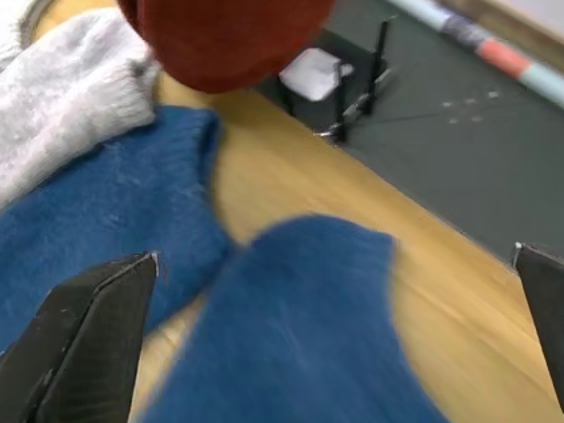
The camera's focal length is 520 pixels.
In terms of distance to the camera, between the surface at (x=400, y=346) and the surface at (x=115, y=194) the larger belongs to the surface at (x=115, y=194).
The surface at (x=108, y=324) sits eight centimetres from the camera.
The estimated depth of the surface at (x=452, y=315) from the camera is eighteen centimetres.
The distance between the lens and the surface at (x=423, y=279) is eighteen centimetres.
